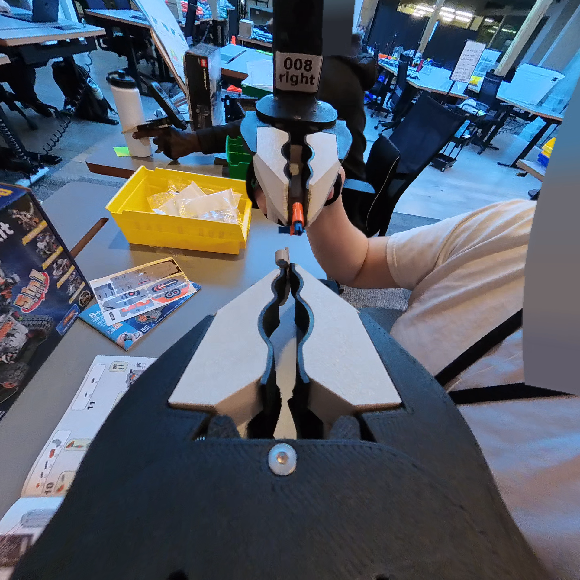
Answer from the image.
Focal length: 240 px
(1) camera to the spot at pixel (533,123) distance pls
(in m) Leave out the unit.
Solution: 4.41
(2) Does the spot at pixel (0,493) fall at a range of less than 0.1 m from the camera? Answer yes or no.
Solution: No
(3) depth check: the spot at pixel (424,355) vs the spot at pixel (262,343), which is farther
Solution: spot at pixel (424,355)
(4) Can you tell how far the spot at pixel (105,136) is from the camera in m? Leave out the unit.
Solution: 2.44
(5) Which is further into the scene, the spot at pixel (78,109) or the spot at pixel (525,114)?
Solution: spot at pixel (525,114)
(6) How far off is the spot at pixel (105,136) from the spot at pixel (0,493) in m? Leave out the unit.
Solution: 3.17
